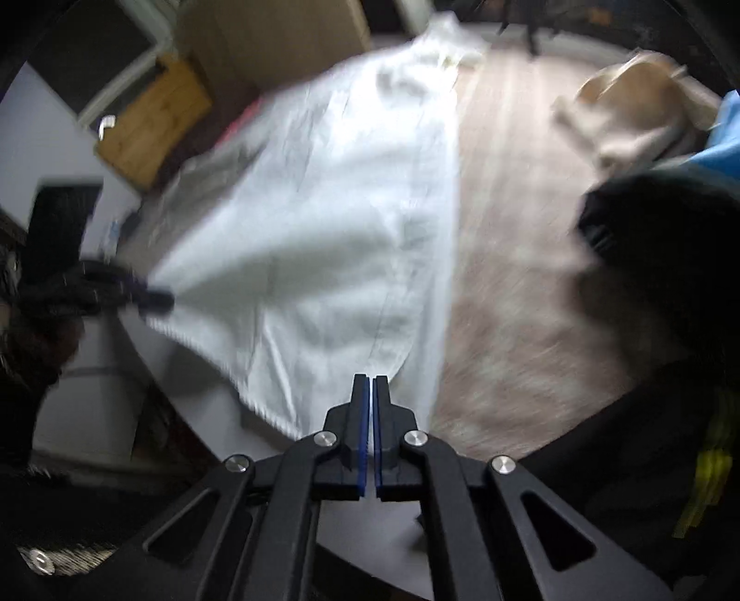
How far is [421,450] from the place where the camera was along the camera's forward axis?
0.243 feet

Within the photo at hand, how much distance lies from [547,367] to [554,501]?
109 mm

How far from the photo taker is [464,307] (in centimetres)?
17.9

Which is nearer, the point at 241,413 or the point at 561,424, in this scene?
the point at 561,424

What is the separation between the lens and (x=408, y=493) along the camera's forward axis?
0.223 ft

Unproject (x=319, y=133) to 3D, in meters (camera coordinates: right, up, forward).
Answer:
(-0.057, 0.192, 0.261)

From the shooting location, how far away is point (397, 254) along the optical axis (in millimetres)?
195

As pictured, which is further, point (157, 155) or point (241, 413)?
point (157, 155)

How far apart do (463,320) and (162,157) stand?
91.2cm

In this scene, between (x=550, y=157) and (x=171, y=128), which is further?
(x=171, y=128)

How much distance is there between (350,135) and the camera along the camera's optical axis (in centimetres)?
25.5

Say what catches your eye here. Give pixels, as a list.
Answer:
- wooden board (153, 125)
- shirt (324, 208)

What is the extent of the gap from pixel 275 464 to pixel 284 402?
115 mm

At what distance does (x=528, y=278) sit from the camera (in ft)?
0.553

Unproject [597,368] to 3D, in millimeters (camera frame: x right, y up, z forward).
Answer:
(133, -33, 128)

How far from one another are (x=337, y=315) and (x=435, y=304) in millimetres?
65

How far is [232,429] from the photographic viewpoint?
0.201 m

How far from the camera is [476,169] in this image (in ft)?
0.702
